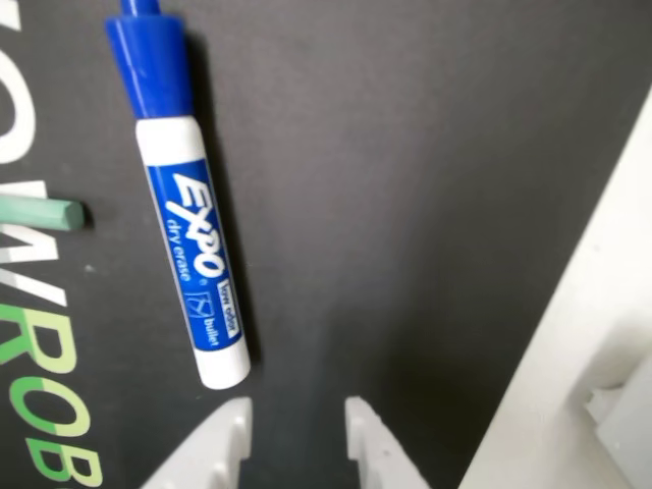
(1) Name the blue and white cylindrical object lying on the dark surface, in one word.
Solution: Marker
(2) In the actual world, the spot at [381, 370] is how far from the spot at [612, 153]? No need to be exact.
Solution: About 107mm
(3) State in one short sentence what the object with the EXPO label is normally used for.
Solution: It is used for writing on whiteboards.
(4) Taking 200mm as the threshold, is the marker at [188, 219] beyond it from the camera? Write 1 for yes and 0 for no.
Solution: 0
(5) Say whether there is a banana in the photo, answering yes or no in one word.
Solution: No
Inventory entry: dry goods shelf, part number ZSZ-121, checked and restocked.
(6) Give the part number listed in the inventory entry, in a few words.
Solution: ZSZ-121
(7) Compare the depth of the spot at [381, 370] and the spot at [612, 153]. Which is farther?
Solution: The spot at [381, 370]
